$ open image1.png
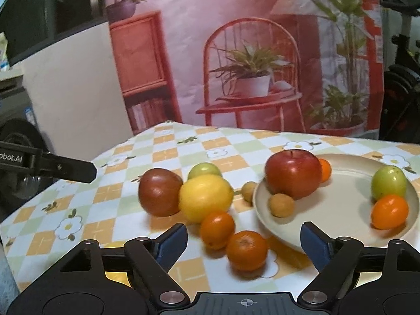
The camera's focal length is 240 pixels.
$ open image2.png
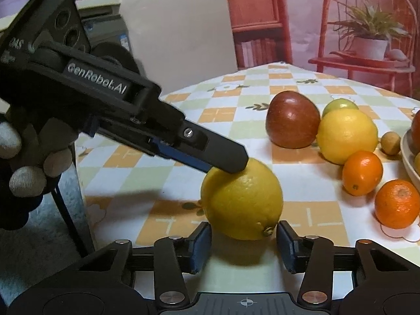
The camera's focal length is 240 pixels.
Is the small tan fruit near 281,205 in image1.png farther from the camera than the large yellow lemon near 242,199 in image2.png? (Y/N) Y
